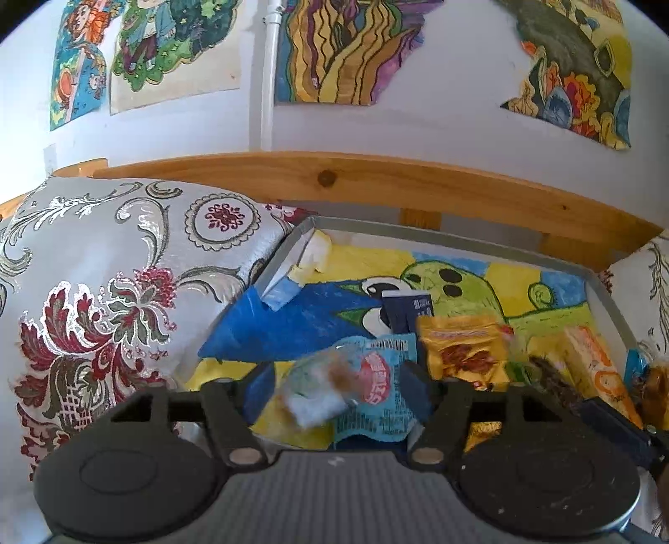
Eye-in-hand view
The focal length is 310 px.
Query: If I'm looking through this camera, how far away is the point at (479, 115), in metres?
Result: 0.318m.
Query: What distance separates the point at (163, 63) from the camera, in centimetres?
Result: 32.1cm.
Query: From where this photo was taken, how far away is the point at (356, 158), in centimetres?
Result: 31.2cm.
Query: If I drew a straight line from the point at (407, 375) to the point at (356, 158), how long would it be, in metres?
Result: 0.262m.
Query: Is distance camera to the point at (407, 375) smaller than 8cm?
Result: Nope.
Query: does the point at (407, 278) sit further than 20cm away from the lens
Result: Yep.
